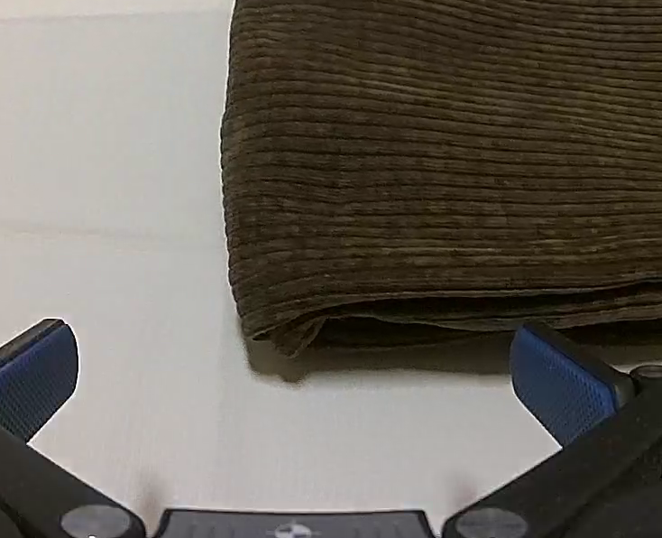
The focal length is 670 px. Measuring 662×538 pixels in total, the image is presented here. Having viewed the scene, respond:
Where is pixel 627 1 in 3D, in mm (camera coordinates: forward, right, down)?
(321, 165, -140)

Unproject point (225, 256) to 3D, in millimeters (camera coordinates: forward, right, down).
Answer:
(298, -47, -5)

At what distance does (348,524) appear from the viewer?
6.6cm

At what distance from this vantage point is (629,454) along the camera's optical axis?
0.078 m

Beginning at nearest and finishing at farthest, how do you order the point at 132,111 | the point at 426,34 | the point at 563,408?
1. the point at 563,408
2. the point at 426,34
3. the point at 132,111

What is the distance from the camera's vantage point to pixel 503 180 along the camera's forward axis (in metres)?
0.258

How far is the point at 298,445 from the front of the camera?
0.258 m

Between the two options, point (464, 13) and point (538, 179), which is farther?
point (464, 13)

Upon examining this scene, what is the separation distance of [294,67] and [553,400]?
0.194 meters

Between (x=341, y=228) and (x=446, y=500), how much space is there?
0.114 metres

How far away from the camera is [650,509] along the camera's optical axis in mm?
64

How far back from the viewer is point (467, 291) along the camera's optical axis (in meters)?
0.234

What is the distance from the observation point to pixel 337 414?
265 mm

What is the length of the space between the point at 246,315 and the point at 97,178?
123mm

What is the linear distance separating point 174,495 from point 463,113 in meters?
0.192

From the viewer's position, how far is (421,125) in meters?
0.266

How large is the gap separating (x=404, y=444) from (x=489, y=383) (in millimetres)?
44

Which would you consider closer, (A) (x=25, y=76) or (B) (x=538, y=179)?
(B) (x=538, y=179)

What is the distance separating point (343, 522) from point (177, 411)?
0.681ft

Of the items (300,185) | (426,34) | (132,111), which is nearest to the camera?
(300,185)

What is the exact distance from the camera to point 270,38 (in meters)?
0.281

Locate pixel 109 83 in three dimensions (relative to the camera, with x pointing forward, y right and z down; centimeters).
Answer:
(35.1, -12.4, -10.1)

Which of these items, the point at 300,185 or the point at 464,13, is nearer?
the point at 300,185
